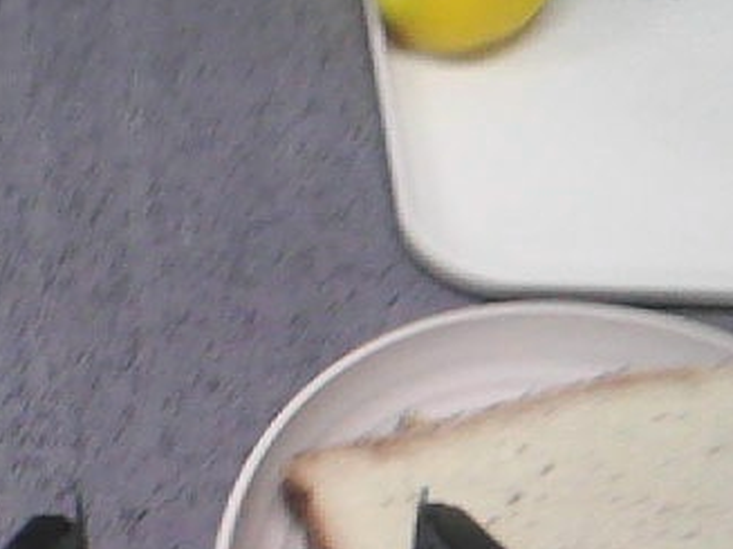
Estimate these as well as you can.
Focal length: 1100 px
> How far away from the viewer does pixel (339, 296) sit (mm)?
Roughly 356 mm.
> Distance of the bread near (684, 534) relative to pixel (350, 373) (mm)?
Roughly 95 mm.
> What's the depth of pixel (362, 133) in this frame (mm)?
Roughly 413 mm.
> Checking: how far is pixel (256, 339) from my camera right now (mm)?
Roughly 339 mm.
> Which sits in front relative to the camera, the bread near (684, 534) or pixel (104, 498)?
The bread near (684, 534).
